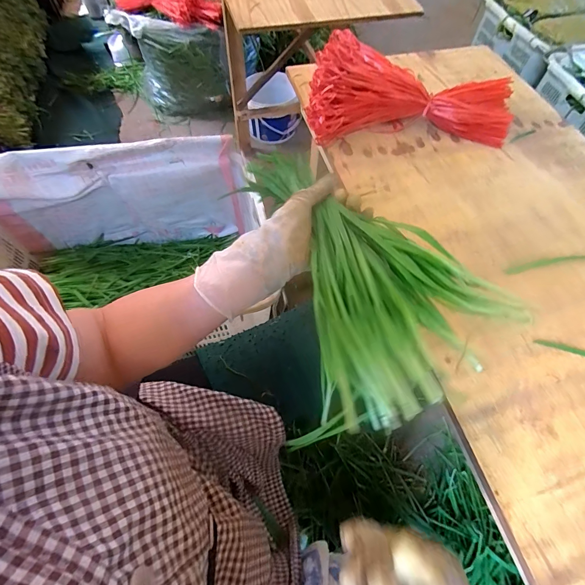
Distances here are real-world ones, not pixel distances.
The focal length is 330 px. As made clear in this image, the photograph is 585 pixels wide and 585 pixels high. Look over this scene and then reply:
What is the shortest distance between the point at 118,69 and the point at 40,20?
1.501 feet

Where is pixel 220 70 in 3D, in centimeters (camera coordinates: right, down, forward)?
(-29.8, -91.4, 135.8)

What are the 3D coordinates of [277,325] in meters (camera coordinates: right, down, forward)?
(-0.023, 0.052, 0.518)

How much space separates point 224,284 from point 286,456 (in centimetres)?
65.8

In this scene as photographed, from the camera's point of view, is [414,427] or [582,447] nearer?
[582,447]

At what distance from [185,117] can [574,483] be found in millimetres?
1747

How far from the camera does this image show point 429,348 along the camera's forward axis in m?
0.367

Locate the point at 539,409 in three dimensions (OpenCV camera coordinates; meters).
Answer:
(0.259, 0.123, 0.346)

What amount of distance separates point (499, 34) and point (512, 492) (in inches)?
71.93

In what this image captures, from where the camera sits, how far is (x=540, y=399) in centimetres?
35.1

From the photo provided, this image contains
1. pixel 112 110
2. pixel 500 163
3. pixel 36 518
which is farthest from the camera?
pixel 112 110

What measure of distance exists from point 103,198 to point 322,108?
63.0cm

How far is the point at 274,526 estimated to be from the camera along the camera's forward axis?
0.556 meters

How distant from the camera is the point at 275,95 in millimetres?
1419

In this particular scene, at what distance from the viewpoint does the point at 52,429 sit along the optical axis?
0.210 metres

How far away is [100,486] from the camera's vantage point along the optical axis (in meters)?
0.207

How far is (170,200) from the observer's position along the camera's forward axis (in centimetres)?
91.2

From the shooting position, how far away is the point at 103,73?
5.268ft

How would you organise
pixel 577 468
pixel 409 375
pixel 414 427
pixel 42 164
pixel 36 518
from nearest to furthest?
pixel 36 518 < pixel 409 375 < pixel 577 468 < pixel 42 164 < pixel 414 427

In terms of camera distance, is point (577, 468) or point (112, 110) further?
point (112, 110)

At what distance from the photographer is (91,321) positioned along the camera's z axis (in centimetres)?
33.0

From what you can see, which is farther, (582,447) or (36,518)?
(582,447)

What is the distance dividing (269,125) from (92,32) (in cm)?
138.6
